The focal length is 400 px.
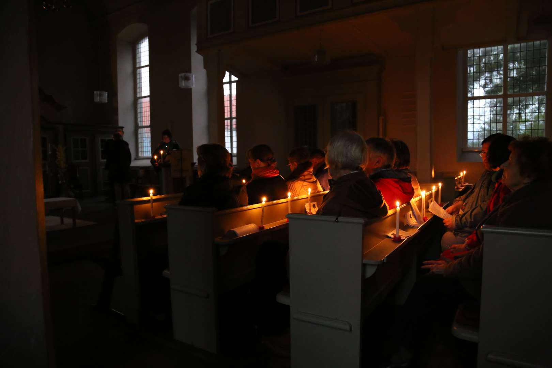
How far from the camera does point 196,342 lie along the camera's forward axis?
115 inches

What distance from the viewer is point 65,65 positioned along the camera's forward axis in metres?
13.5

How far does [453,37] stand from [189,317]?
7469 mm

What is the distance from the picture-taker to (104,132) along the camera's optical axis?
1384 centimetres

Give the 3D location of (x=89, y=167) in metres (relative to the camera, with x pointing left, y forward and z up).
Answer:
(6.30, 13.38, 0.57)

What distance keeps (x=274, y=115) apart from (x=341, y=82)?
216cm

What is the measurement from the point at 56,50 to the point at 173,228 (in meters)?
13.0

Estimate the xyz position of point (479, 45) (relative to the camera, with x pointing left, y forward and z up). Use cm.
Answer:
(-404, 783, 275)

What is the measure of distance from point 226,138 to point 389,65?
5.80m

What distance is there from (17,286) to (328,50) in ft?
27.6

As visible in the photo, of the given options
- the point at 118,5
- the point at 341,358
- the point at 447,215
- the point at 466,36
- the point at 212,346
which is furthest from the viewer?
the point at 118,5

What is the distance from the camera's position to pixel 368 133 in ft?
30.1

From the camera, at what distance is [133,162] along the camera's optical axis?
15.0 meters

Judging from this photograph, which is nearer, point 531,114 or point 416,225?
point 416,225

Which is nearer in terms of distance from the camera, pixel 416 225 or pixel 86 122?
pixel 416 225

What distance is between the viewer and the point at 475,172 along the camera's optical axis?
8.54m

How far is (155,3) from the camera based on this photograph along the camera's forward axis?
12.7 m

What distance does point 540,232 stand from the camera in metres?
1.84

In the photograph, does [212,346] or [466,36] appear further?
[466,36]

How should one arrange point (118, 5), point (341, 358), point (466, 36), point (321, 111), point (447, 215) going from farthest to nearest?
1. point (118, 5)
2. point (321, 111)
3. point (466, 36)
4. point (447, 215)
5. point (341, 358)

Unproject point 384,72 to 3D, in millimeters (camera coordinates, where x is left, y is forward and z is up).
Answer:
(-2487, 9055, 2558)

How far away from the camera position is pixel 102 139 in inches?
544

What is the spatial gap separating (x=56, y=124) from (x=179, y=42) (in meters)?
4.58
